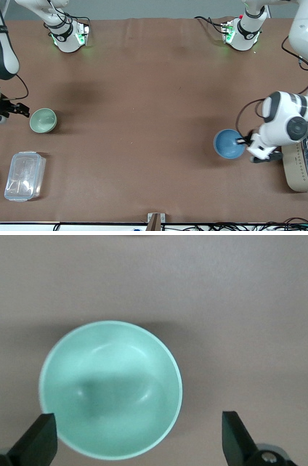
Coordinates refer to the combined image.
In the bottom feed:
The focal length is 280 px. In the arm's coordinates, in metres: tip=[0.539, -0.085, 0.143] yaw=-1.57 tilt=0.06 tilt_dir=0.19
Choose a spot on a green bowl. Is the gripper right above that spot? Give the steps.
Green bowl: at (112, 389)
Going straight down, the gripper lands at: (148, 365)
Gap right in the image ≈ -0.038 m
Gap up in the image ≈ -0.027 m
Image right, in the arm's axes = (cos(yaw), sin(yaw)) = (cos(-1.57), sin(-1.57)) = (0.001, -1.000)
Image up, in the arm's axes = (-sin(yaw), cos(yaw)) = (1.000, 0.001)
Move = gap right × image right + gap up × image up = -0.038 × (0.001, -1.000) + (-0.027) × (1.000, 0.001) = (-0.027, 0.038) m
New position = tip + move = (0.539, -0.085) + (-0.027, 0.038) = (0.512, -0.047) m
Length of the move = √((-0.027)² + 0.038²) = 0.047 m
Lined up (within 0.02 m)? 0.047 ≥ 0.02, so no
